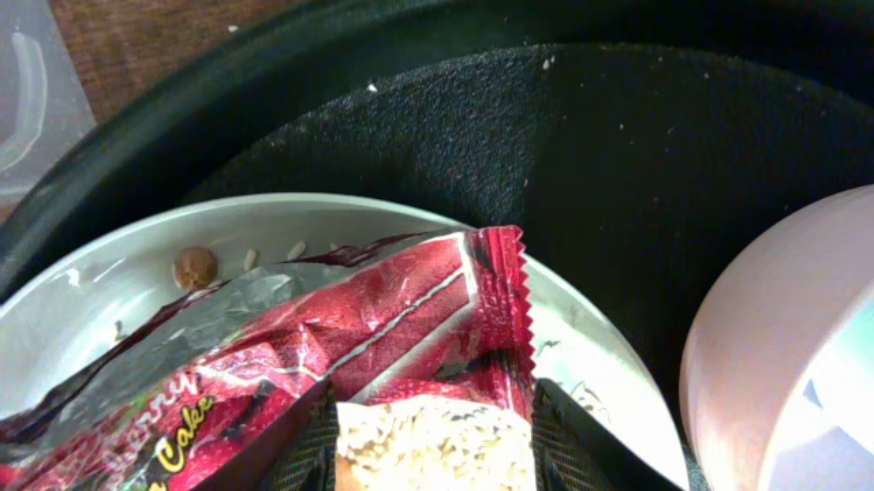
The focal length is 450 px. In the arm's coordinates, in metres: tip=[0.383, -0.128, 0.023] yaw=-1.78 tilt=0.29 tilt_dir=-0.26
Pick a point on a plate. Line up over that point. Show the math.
Plate: at (107, 285)
Spot straight below the gripper: (433, 393)
Offset right in the picture ≈ -0.079 m
Offset up in the picture ≈ 0.021 m
Picture right, in the arm's axes = (cos(yaw), sin(yaw)) = (cos(-1.78), sin(-1.78)) = (-0.208, -0.978)
Picture up, in the arm's axes = (-sin(yaw), cos(yaw)) = (0.978, -0.208)
Move = offset right × picture right + offset up × picture up = -0.079 × (-0.208, -0.978) + 0.021 × (0.978, -0.208) = (0.037, 0.073) m
New position = tip + move = (0.383, -0.128) + (0.037, 0.073) = (0.420, -0.055) m
Length of the move = √(0.037² + 0.073²) = 0.082 m
Lined up already (within 0.02 m)? 0.082 ≥ 0.02, so no
